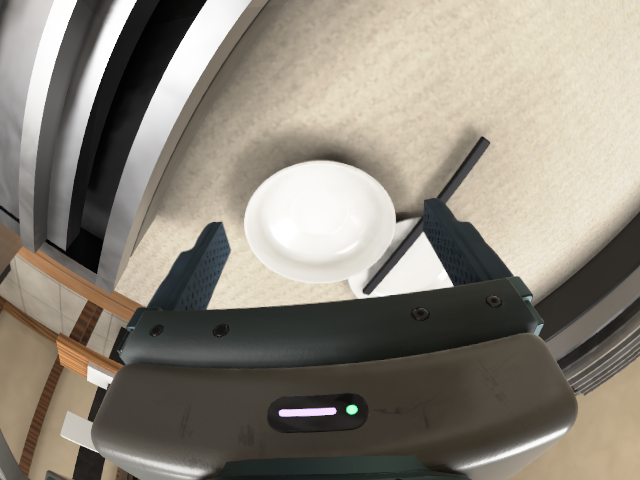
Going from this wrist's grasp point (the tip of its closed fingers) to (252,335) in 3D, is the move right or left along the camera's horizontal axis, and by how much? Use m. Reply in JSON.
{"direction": "left", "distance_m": 0.019}

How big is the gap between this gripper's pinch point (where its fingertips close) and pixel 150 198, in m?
0.155

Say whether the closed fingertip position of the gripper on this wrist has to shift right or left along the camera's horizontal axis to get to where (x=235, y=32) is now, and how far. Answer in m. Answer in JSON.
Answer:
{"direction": "left", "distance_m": 0.049}

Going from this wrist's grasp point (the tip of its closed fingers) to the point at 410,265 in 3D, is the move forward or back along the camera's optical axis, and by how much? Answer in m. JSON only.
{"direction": "forward", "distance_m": 0.243}

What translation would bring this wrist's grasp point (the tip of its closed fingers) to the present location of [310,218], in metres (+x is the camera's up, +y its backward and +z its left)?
(0.017, -0.186, 0.013)

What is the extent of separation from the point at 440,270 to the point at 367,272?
11.3 centimetres

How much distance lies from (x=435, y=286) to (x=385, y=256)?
10.7 centimetres

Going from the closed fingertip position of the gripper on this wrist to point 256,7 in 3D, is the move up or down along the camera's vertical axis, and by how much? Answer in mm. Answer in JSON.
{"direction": "up", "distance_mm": 123}

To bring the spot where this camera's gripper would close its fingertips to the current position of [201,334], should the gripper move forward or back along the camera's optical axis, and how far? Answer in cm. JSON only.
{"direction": "back", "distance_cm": 9.2}

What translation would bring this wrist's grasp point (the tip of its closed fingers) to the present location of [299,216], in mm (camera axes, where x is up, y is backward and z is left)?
(19, -184, 26)

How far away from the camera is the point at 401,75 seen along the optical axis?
253 millimetres

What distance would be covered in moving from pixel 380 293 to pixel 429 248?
0.101 meters

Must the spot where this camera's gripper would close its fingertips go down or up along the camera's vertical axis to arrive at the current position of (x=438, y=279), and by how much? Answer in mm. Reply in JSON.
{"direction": "down", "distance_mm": 67}

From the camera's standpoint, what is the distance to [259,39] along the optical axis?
22.9cm

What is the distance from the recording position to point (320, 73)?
0.253 m

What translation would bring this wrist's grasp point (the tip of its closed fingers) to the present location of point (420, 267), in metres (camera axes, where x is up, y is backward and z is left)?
(-0.047, -0.246, -0.141)

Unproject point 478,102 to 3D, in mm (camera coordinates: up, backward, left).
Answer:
(146, -267, -169)

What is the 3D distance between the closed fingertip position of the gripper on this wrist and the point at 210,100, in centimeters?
15.4

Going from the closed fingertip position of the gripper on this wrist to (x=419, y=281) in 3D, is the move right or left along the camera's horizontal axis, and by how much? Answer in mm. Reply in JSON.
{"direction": "right", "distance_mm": 146}

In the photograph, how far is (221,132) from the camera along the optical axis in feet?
0.937
